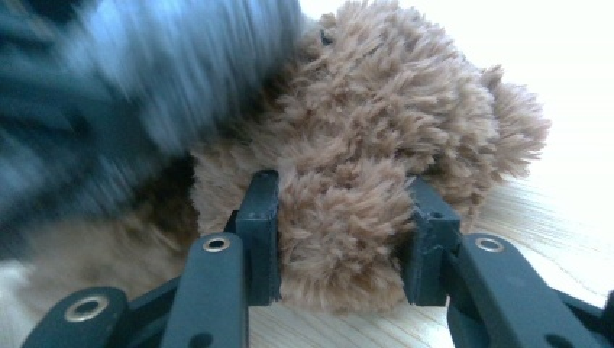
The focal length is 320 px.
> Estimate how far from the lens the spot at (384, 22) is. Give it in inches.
3.5 inches.
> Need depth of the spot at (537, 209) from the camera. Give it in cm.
14.5 centimeters.
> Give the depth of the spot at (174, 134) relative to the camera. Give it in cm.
10.1 centimeters.
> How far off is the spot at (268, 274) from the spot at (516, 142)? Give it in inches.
3.5 inches.
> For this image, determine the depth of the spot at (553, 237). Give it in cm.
13.5 centimeters.
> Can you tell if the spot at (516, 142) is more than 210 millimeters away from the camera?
No.
